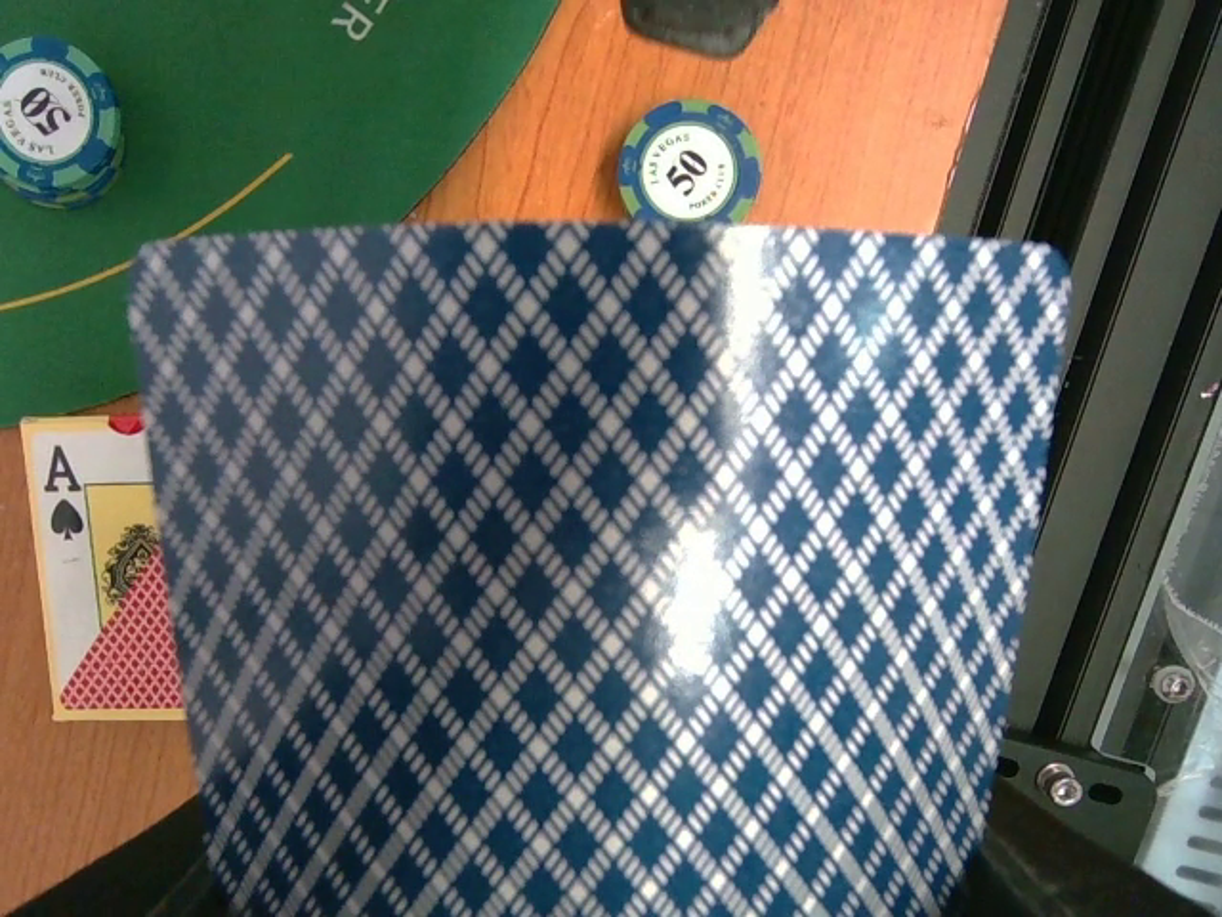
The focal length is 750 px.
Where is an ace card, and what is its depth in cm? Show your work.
Pixel: (111, 663)
Opposite edges: (84, 416), (119, 716)
Size in the image = sqrt((119 - 84)^2 + (716 - 416)^2) = 302 px
Actual size: about 9.0 cm
Depth = focal length * actual size / size in the image = 750 * 9.0 / 302 = 22.4 cm
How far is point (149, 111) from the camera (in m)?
0.220
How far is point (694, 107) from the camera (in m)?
0.208
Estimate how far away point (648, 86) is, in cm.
22.0
